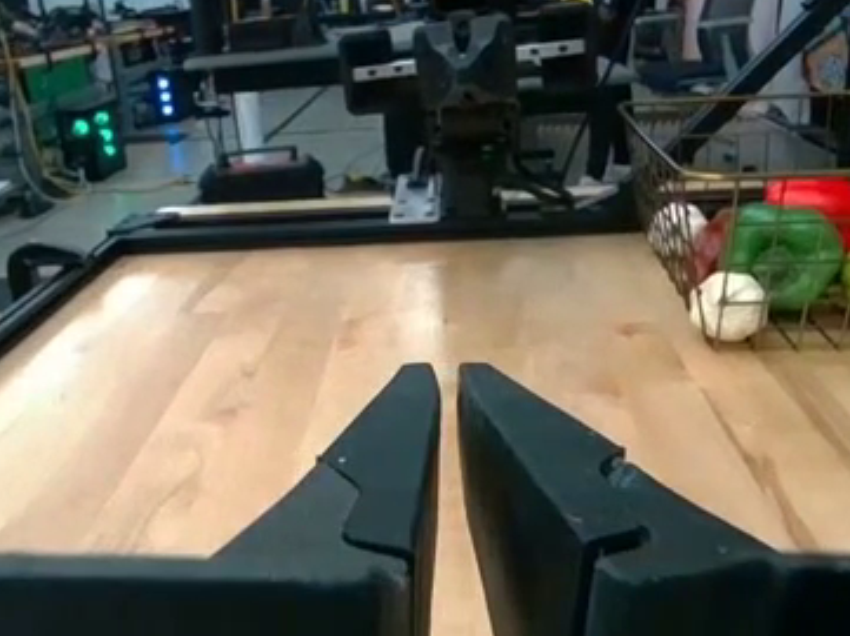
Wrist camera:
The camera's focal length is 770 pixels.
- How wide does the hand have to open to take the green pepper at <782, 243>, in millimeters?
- 72 millimeters.
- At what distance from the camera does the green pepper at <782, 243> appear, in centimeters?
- 51.8 centimeters.
